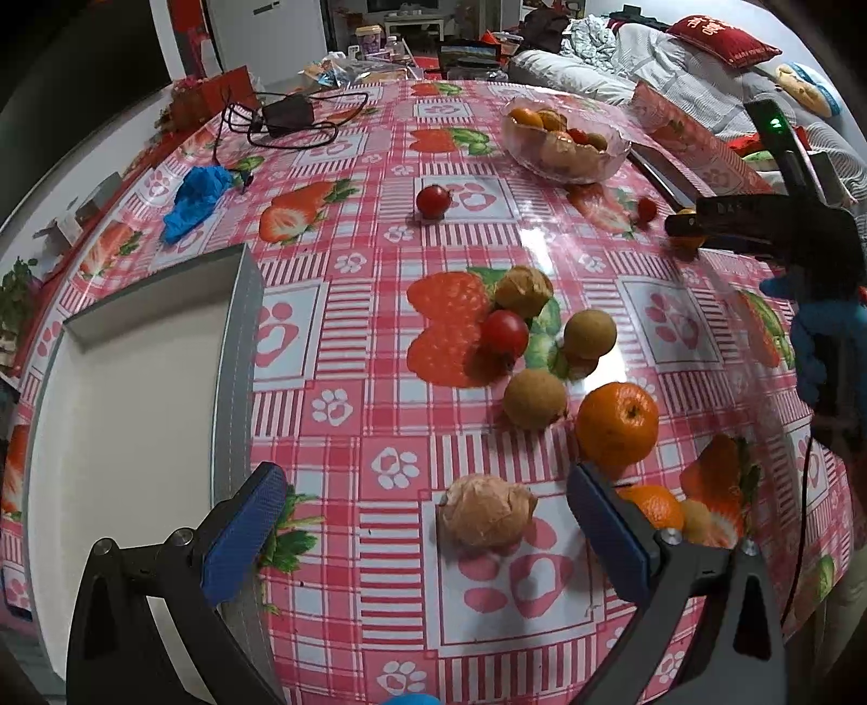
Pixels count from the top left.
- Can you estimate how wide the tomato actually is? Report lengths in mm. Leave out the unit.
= 22
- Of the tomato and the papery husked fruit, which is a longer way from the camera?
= tomato
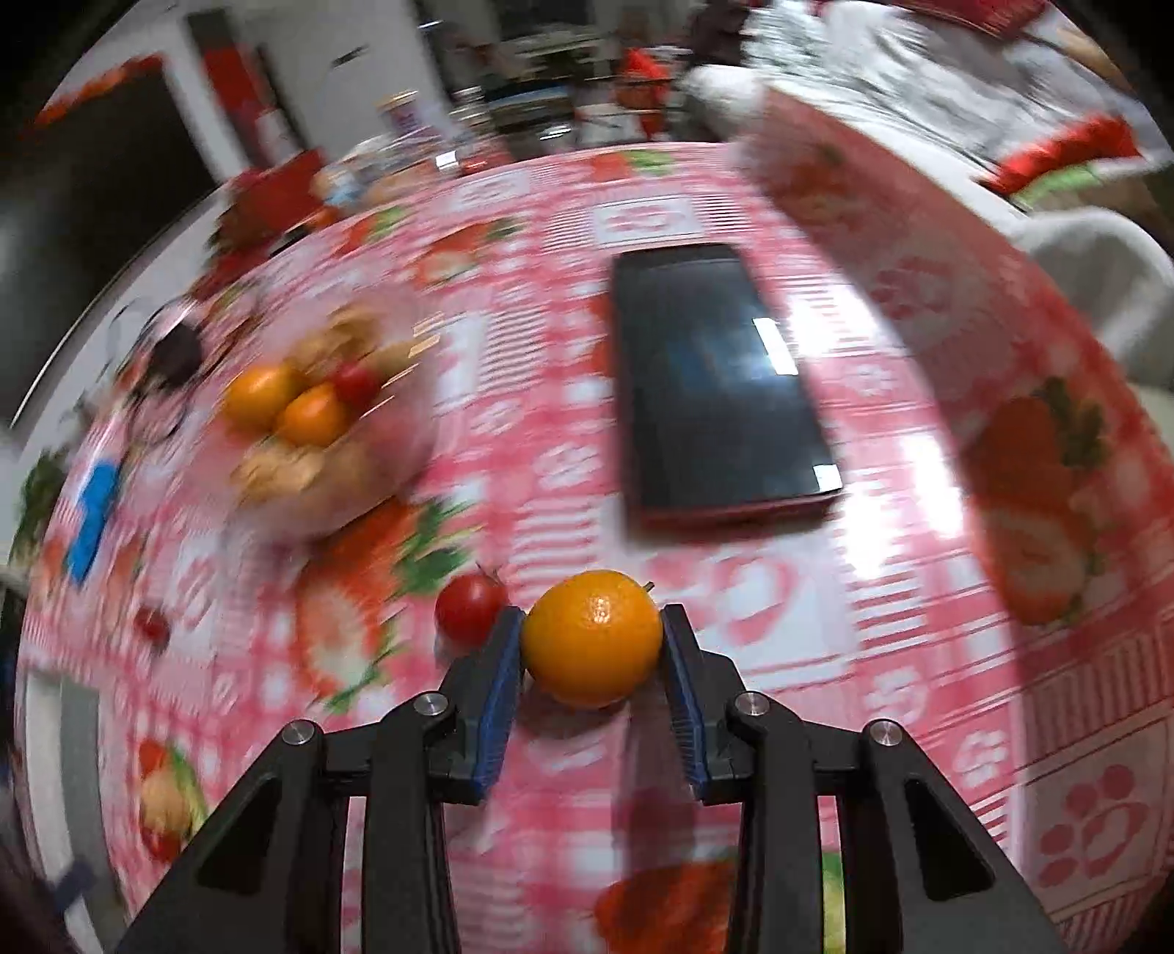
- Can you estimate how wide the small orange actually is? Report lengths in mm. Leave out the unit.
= 34
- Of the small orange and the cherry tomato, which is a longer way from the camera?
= cherry tomato
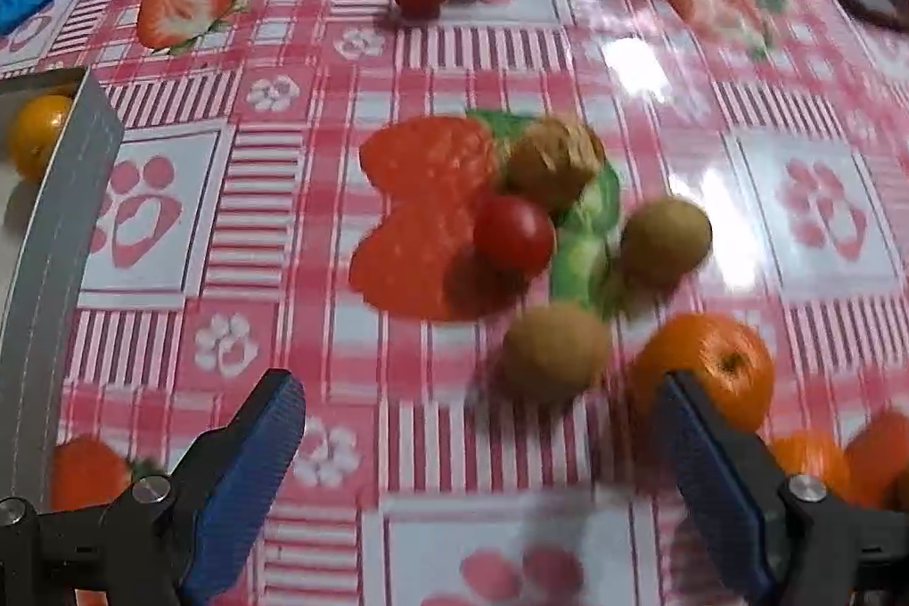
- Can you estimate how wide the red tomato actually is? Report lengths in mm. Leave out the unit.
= 22
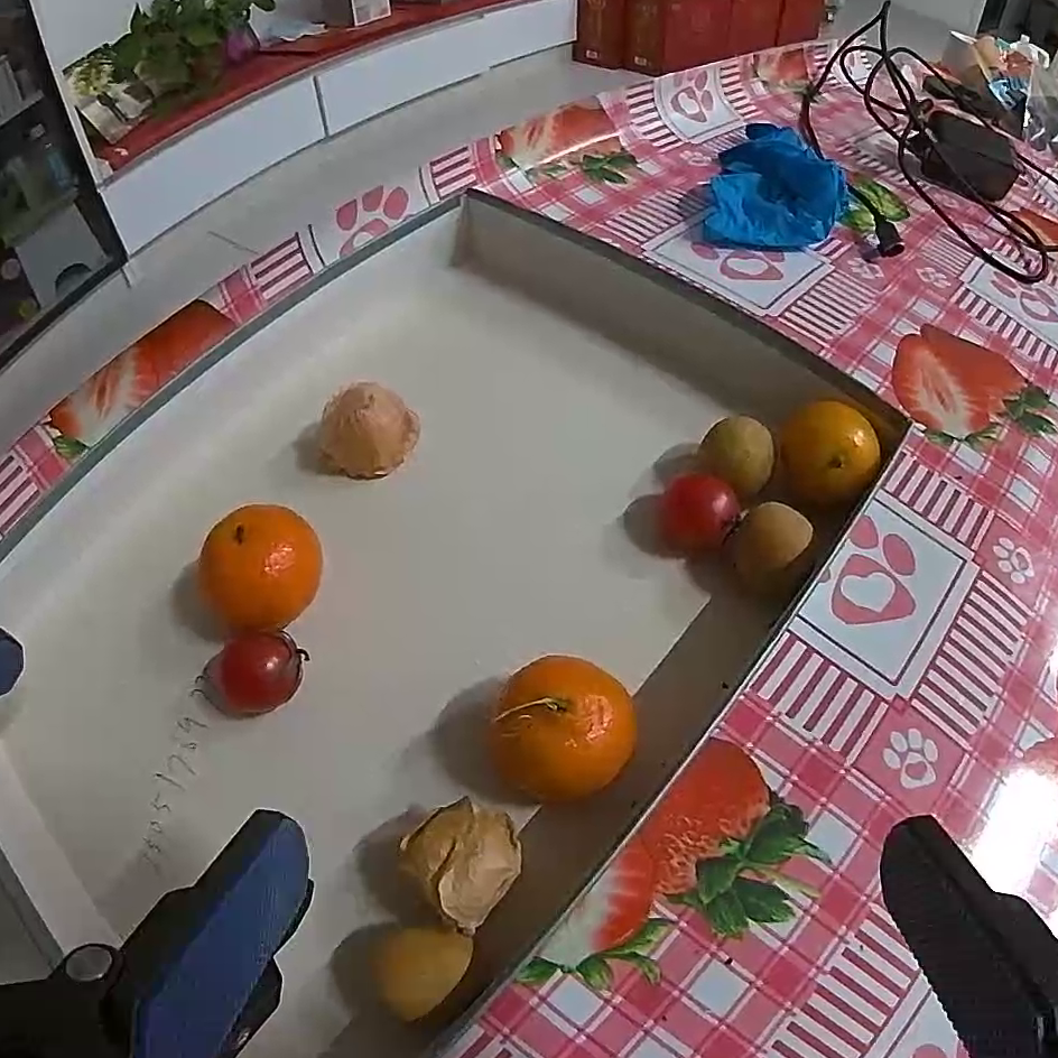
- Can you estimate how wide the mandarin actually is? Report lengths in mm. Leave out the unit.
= 36
